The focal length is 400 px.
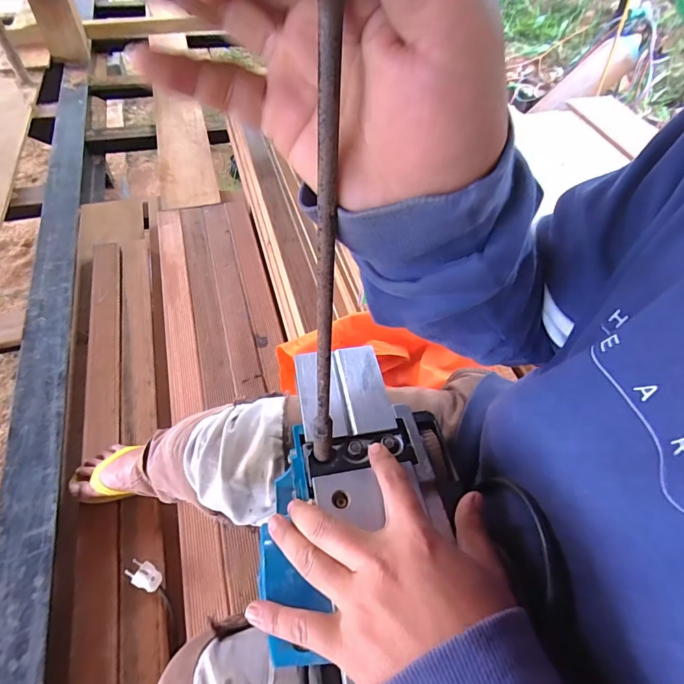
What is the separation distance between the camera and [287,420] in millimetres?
411

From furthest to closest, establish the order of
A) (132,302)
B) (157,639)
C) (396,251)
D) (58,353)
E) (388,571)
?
(132,302), (58,353), (157,639), (388,571), (396,251)

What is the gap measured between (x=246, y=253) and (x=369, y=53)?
1085mm

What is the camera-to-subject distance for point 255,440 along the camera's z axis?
0.389 metres

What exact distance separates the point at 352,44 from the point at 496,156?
6.5cm

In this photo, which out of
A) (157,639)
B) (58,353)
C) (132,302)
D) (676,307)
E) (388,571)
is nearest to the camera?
(676,307)

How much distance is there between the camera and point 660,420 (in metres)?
0.212

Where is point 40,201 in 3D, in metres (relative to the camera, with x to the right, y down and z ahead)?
(-0.938, -0.436, 1.165)

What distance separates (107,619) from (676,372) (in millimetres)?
843

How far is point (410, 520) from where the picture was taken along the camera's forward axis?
0.802 feet

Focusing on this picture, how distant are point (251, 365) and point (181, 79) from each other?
0.815m

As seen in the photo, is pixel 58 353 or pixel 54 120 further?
pixel 54 120

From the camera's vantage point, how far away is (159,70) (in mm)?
146

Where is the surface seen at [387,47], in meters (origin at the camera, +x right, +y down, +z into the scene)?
(0.014, -0.090, 0.120)

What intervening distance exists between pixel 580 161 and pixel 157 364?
1678mm

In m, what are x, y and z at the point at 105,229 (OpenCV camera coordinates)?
(-0.732, -0.347, 1.176)

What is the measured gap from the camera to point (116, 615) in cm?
67.2

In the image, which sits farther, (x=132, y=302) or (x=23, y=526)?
(x=132, y=302)

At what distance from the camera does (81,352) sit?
38.88 inches

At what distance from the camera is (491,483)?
338 millimetres

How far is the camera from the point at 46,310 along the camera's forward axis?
928 mm

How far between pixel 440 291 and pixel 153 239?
1.238 meters

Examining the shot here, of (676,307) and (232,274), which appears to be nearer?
(676,307)
